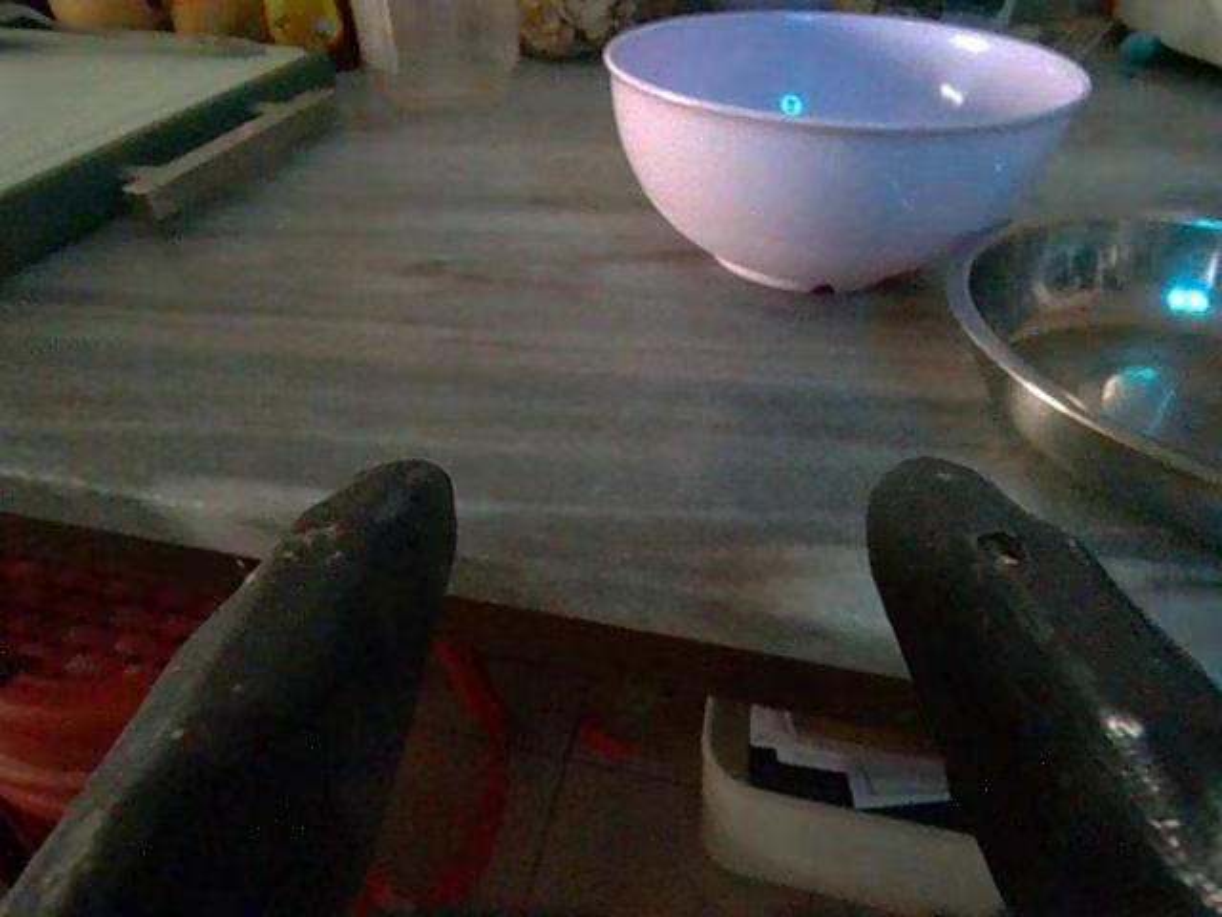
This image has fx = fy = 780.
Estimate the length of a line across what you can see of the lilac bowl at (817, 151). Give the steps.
Real size ≈ 12.1 cm
Endpoints: (625, 151), (1053, 151)
Size in the image = 1053 − 625 = 428 px
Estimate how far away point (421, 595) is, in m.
0.085
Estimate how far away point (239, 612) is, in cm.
6.6
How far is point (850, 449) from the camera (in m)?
0.204
